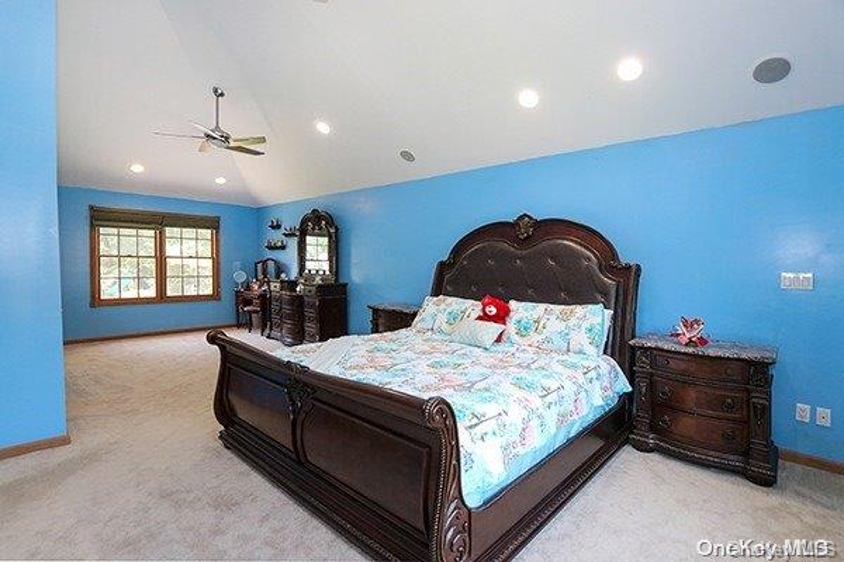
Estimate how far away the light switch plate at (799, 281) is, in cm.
288.3
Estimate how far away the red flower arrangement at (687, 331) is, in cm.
300.8
